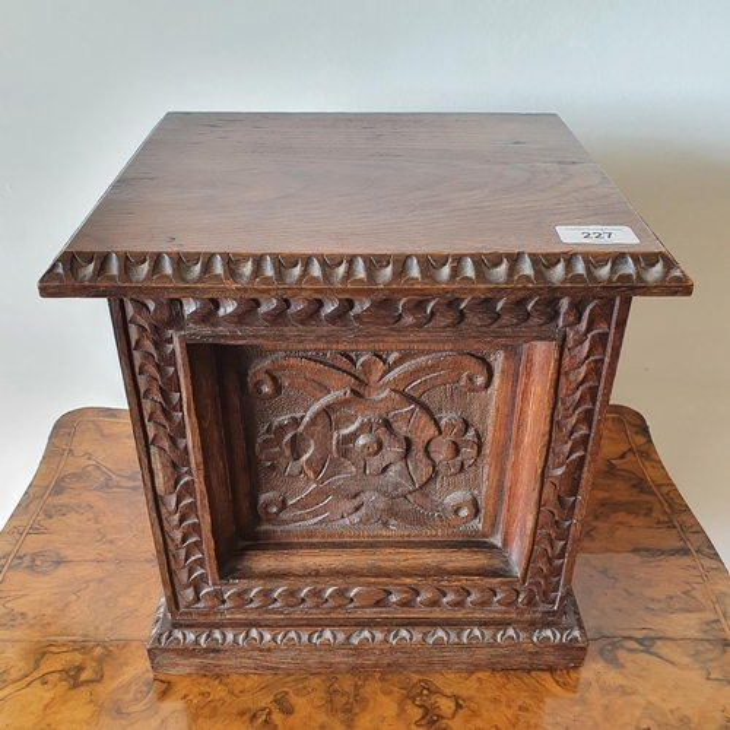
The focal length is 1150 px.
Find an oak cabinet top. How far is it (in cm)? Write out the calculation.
Position in the image: (359, 209)
Opposite edges: (88, 218), (631, 209)
Span in pixels = sqrt((631 - 88)^2 + (218 - 209)^2) = 543 px
Physical span: about 33.2 cm
Depth = focal length * physical span / span in pixels = 1150 * 33.2 / 543 = 70.3 cm
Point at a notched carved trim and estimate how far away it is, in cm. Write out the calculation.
Position in the image: (364, 273)
Opposite edges: (48, 269), (688, 278)
Span in pixels = sqrt((688 - 48)^2 + (278 - 269)^2) = 640 px
Physical span: about 35.9 cm
Depth = focal length * physical span / span in pixels = 1150 * 35.9 / 640 = 64.5 cm
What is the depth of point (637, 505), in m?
0.957
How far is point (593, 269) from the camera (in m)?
0.646
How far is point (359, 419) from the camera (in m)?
0.748
